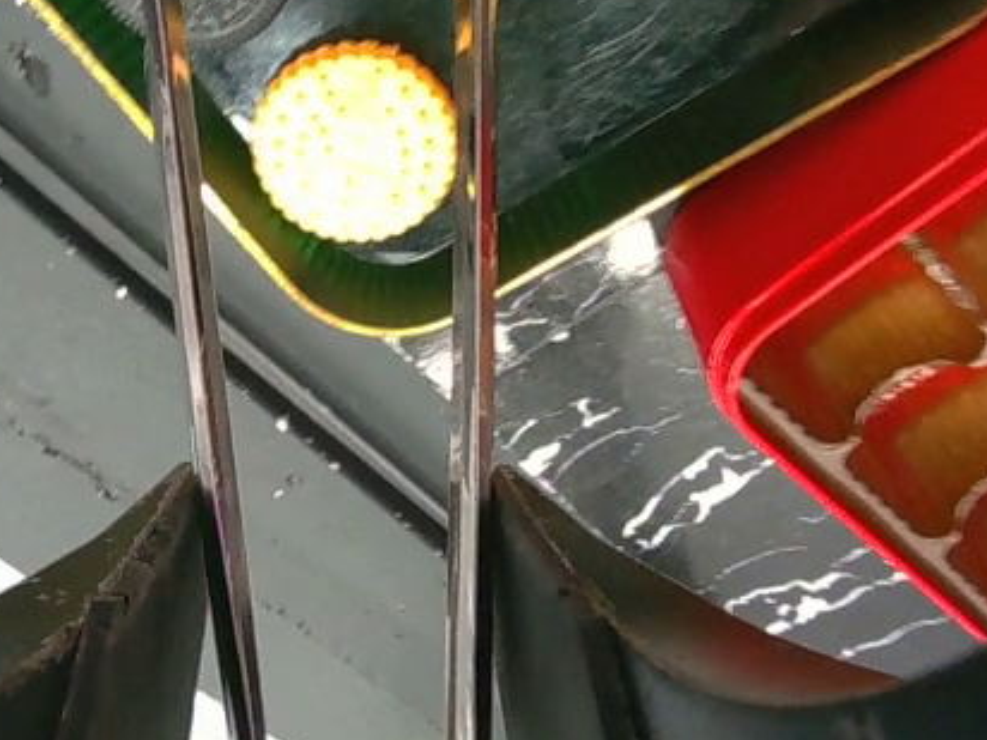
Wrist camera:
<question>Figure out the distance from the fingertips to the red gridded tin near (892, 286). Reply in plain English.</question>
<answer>The Euclidean distance from the gripper fingertips to the red gridded tin near (892, 286) is 16.2 cm.</answer>
